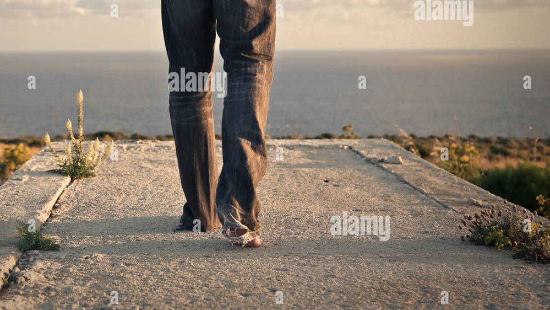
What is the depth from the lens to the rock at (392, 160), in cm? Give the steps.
Opposite edges: (380, 160), (403, 161)
Actual size across the view ~ 19.0 cm
Size in pixels = sqrt((403 - 380)**2 + (161 - 160)**2) = 23 px
Focal length ~ 550 px
Depth = focal length * actual size / size in pixels = 550 * 19.0 / 23 = 454.3 cm
